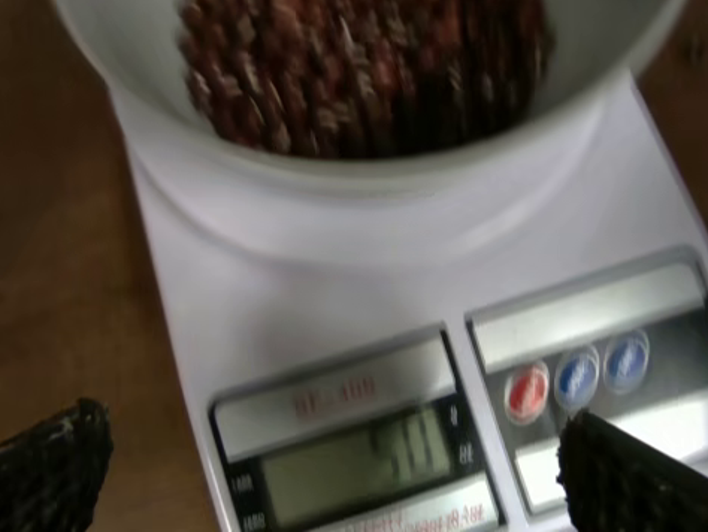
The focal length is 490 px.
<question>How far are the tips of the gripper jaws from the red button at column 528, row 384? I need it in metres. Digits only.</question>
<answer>0.063</answer>
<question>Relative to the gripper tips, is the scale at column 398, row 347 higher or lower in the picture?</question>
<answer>higher</answer>
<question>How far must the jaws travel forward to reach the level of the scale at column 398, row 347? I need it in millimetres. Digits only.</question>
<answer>39</answer>
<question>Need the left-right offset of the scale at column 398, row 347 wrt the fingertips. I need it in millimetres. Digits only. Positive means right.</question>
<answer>+15</answer>
